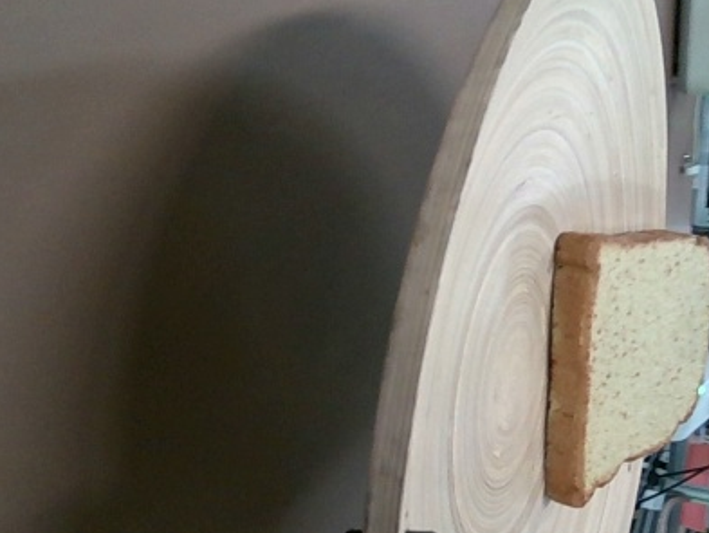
the surface at (x=206, y=154) vs the surface at (x=354, y=374) nearer camera = surface at (x=206, y=154)
the surface at (x=592, y=58) distance to camera (inches) = 10
the surface at (x=354, y=374) to the surface at (x=406, y=121) straight line (inches) = 4
viewer distance to the surface at (x=275, y=519) (inches) = 10
depth of the surface at (x=206, y=82) (inches) = 8
camera depth of the surface at (x=325, y=407) (inches) = 11
the surface at (x=406, y=121) z-depth (inches) = 12
